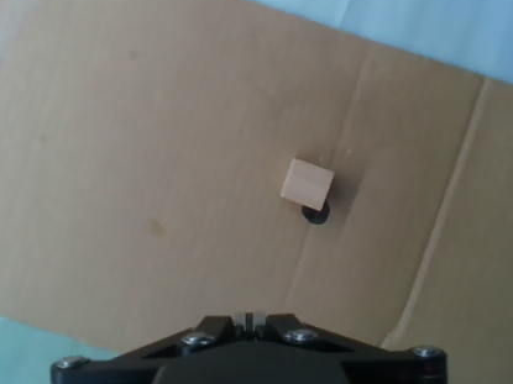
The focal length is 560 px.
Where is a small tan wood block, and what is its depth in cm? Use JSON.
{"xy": [309, 179], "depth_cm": 38.9}
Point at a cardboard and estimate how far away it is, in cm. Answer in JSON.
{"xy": [95, 217], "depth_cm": 42.6}
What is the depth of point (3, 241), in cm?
43.1
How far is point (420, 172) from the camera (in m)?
0.412
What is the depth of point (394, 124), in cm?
41.1
